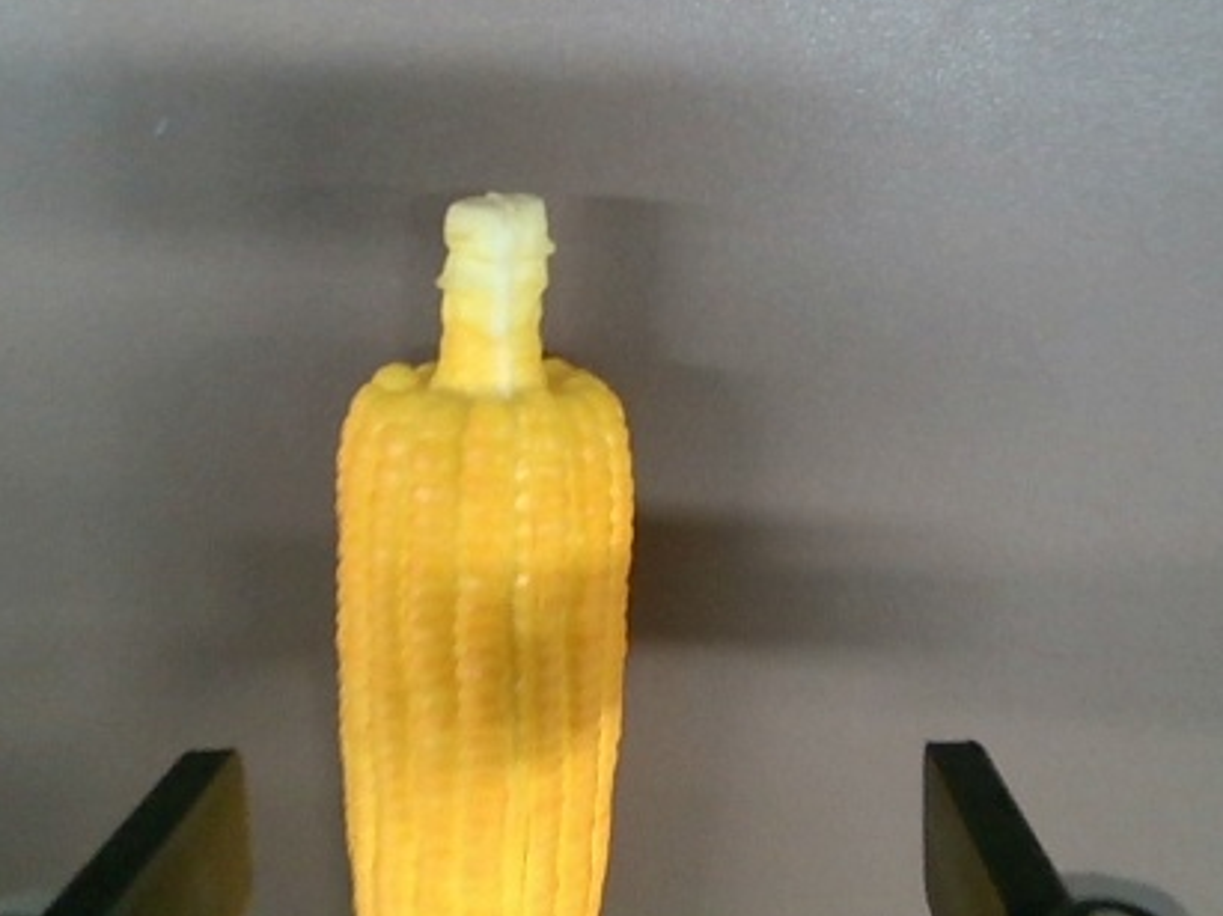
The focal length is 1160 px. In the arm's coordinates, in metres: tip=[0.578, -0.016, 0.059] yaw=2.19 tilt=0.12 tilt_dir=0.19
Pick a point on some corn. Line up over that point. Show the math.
Corn: at (489, 697)
Where the gripper would land: (607, 655)
Offset right in the picture ≈ -0.019 m
Offset up in the picture ≈ -0.002 m
Picture right, in the arm's axes = (cos(yaw), sin(yaw)) = (cos(2.19), sin(2.19)) = (-0.580, 0.814)
Picture up, in the arm's axes = (-sin(yaw), cos(yaw)) = (-0.814, -0.580)
Move = offset right × picture right + offset up × picture up = -0.019 × (-0.580, 0.814) + (-0.002) × (-0.814, -0.580) = (0.013, -0.014) m
New position = tip + move = (0.578, -0.016) + (0.013, -0.014) = (0.591, -0.030) m
Distance to move = √(0.013² + (-0.014)²) = 0.019 m
Lined up to begin with (within 0.02 m)? 0.019 < 0.02, so yes
